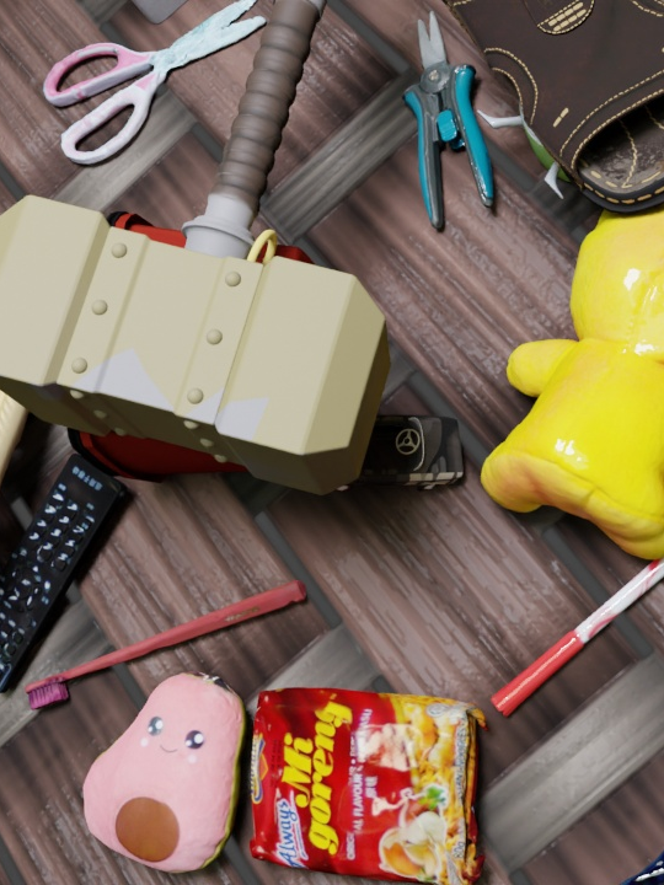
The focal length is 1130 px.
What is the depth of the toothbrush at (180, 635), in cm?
67.1
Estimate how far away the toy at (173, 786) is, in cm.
63.1
